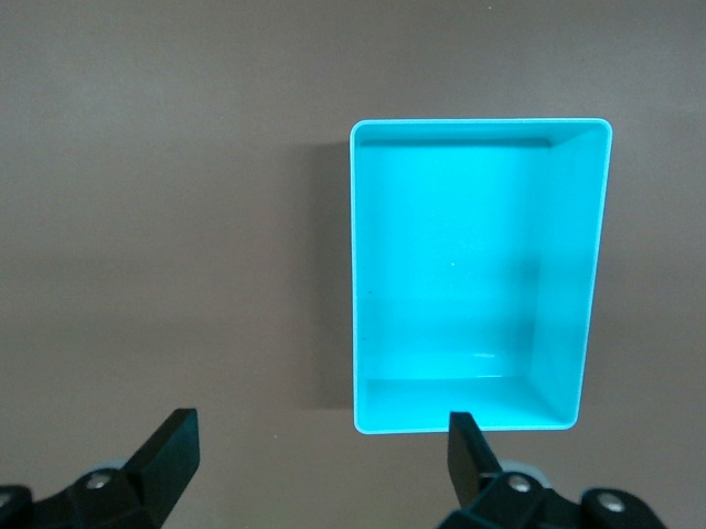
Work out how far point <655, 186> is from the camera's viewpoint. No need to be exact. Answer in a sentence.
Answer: The camera is 19 inches from point <655, 186>.
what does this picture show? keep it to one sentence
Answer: a bright blue rectangular plastic bin sits on a plain grey-brown surface, with two black gripper fingers at the bottom edge.
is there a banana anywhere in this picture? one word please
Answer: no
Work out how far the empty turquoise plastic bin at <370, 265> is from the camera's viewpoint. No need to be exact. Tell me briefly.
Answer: 20 inches or so.
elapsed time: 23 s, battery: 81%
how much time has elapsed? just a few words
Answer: 23 seconds
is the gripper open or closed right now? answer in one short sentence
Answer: the gripper is open, with its two fingers spread apart.
